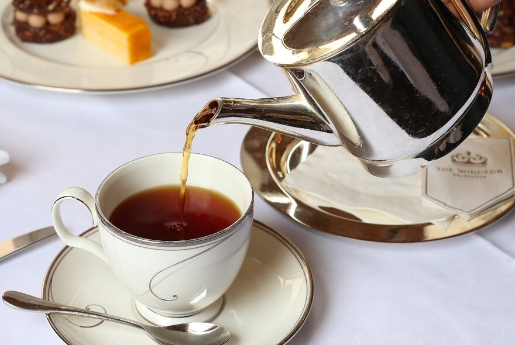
Question: From this vantage point, how far off is the silver rim on teacup at (170, 243)?
1: 20.3 cm
2: 49.7 cm
3: 31.8 cm
Answer: 2

Question: Can you estimate how far the silver rim on teacup at (170, 243) is from the teacup handle at (63, 228)?
1: 3.7 cm
2: 1.7 cm
3: 8.0 cm
Answer: 3

Question: Has the teapot spout at (273, 117) got more than 70 cm of space between it and the camera?
1: No
2: Yes
Answer: 1

Question: In this picture, how far from the camera is the white teacup at (168, 261)?
1: 105.7 cm
2: 50.4 cm
3: 153.1 cm
4: 73.0 cm
Answer: 2

Question: Could you work out the distance between the white teacup at (168, 261) and the dark brown tea at (167, 212)?
1: 4.4 cm
2: 6.5 cm
Answer: 2

Question: Point (19, 66) or the teacup handle at (63, 228): which one is nearer the camera?
1: the teacup handle at (63, 228)
2: point (19, 66)
Answer: 1

Question: Give me the depth of the dark brown tea at (167, 212).
1: 102.8 cm
2: 56.4 cm
Answer: 2

Question: depth of point (479, 88)
1: 53.9 cm
2: 83.4 cm
3: 22.5 cm
4: 34.8 cm
Answer: 1

